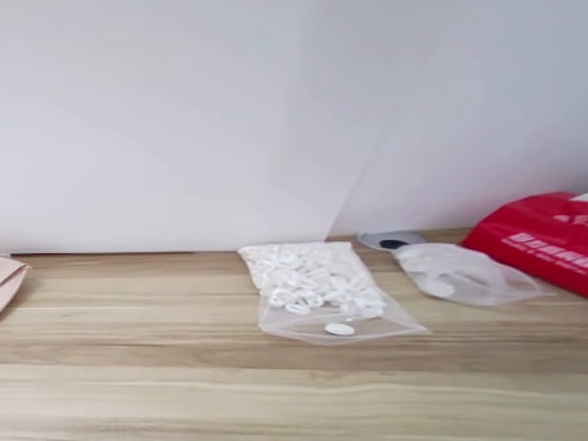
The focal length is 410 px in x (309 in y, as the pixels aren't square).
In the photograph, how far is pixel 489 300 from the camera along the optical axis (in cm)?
46.8

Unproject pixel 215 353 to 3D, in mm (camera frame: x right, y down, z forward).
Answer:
(-47, 139, 343)

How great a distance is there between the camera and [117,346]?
32.0 cm

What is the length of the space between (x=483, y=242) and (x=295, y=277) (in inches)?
7.45

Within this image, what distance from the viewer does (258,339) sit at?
37.1cm

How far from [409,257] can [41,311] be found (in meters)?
0.359

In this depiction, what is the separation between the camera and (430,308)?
45.0 cm

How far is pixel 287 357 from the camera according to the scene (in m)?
0.357

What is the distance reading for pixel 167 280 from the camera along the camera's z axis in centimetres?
42.0

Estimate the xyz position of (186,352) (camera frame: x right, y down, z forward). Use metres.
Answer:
(-0.069, 0.139, 0.335)

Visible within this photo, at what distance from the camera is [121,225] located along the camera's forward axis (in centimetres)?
120.2

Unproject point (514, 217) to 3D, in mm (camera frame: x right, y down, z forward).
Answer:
(175, 7, 542)

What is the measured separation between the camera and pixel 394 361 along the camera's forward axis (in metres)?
0.382

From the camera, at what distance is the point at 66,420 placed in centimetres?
23.6

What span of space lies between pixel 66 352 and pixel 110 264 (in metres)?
0.158
